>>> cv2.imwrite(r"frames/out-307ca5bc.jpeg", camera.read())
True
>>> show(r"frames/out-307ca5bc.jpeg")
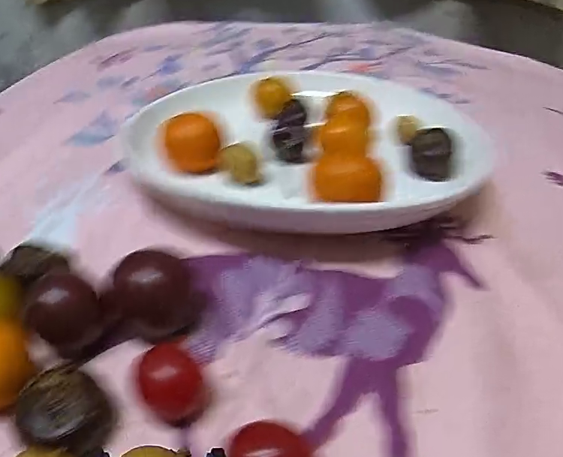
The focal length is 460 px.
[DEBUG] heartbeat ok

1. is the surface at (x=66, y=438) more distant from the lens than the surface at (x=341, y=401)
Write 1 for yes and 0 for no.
0
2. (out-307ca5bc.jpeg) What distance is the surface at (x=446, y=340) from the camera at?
0.197m
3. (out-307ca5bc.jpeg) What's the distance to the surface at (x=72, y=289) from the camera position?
0.185m
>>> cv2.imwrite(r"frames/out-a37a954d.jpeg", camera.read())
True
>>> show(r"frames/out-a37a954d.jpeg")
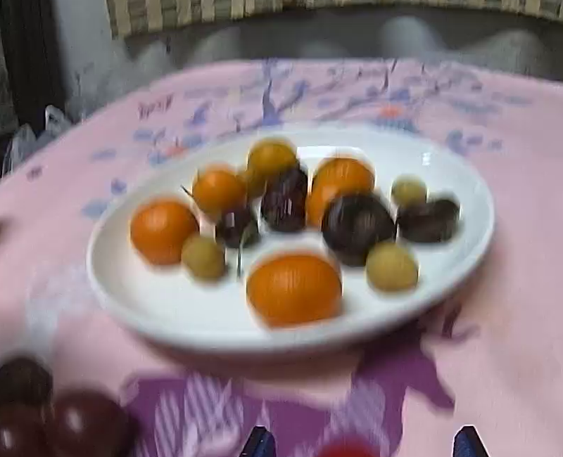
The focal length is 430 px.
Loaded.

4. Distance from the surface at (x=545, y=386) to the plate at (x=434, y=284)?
0.070m
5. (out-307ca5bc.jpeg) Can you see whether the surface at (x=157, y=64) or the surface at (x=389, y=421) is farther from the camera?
the surface at (x=157, y=64)
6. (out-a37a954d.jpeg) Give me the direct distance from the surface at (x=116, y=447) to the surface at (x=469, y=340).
0.172m
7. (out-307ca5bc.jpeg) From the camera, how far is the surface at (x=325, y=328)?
0.204m
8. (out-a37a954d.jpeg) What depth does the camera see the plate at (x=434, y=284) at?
0.178m
